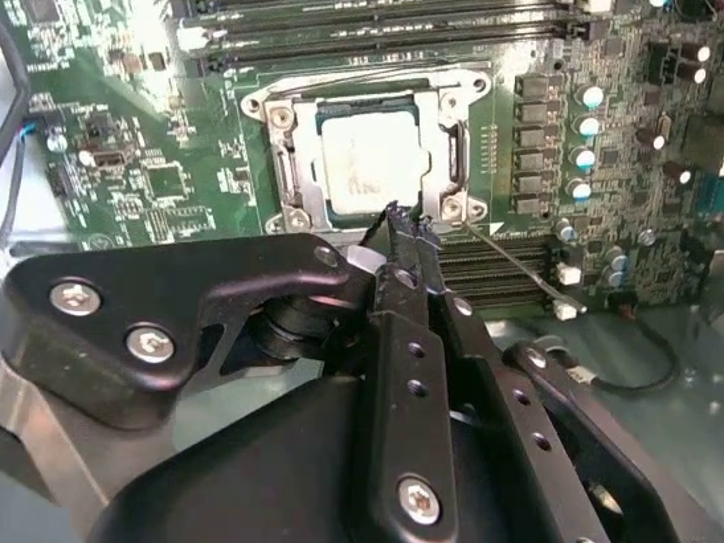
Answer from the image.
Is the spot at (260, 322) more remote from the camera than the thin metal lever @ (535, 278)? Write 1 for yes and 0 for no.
0
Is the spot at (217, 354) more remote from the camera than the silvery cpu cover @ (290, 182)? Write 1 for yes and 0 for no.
0
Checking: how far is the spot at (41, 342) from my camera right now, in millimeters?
From the viewpoint of this photo, the spot at (41, 342) is 65 millimeters away.
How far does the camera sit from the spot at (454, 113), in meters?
Seen from the camera, the spot at (454, 113) lies at a depth of 0.215 meters.
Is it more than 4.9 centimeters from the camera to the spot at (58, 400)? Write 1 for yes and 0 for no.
1
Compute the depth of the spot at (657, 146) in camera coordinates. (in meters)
In this image, the depth of the spot at (657, 146) is roughly 0.215 meters.
